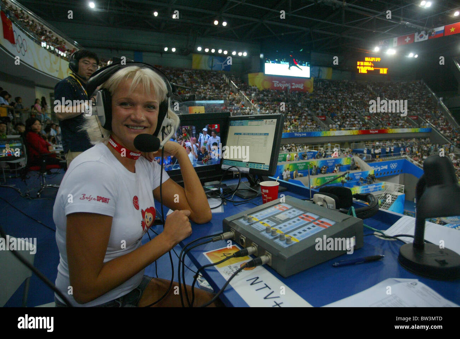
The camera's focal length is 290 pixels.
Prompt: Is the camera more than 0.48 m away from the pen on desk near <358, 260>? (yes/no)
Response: Yes.

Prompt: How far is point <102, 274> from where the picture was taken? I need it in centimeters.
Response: 74.6 cm.

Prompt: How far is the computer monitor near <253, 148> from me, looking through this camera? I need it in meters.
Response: 1.431 m.

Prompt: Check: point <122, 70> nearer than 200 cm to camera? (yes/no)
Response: Yes.

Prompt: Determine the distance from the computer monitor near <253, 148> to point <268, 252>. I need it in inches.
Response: 29.6 in.

